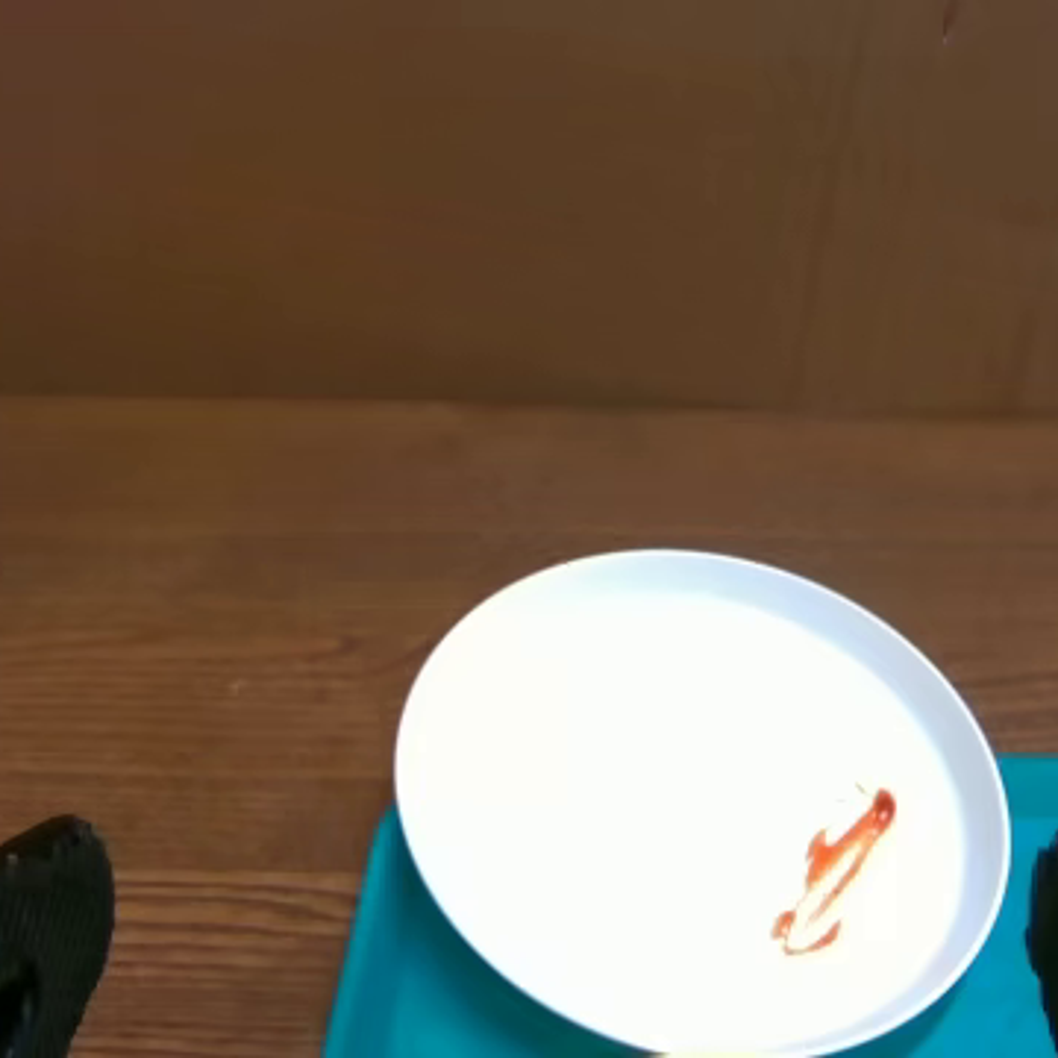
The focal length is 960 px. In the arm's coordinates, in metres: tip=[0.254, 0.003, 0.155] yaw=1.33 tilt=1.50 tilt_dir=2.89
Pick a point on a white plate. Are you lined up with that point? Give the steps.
White plate: at (668, 709)
Spot straight below the gripper: below the picture
Gap right in the picture ≈ 0.042 m
Gap up in the picture ≈ 0.198 m
Picture right, in the arm's axes = (cos(yaw), sin(yaw)) = (cos(1.33), sin(1.33)) = (0.238, 0.971)
Picture up, in the arm's axes = (-sin(yaw), cos(yaw)) = (-0.971, 0.238)
Move = gap right × picture right + gap up × picture up = 0.042 × (0.238, 0.971) + 0.198 × (-0.971, 0.238) = (-0.182, 0.088) m
New position = tip + move = (0.254, 0.003) + (-0.182, 0.088) = (0.072, 0.091) m
Length of the move = √((-0.182)² + 0.088²) = 0.202 m
Lined up (within 0.02 m)? 0.202 ≥ 0.02, so no
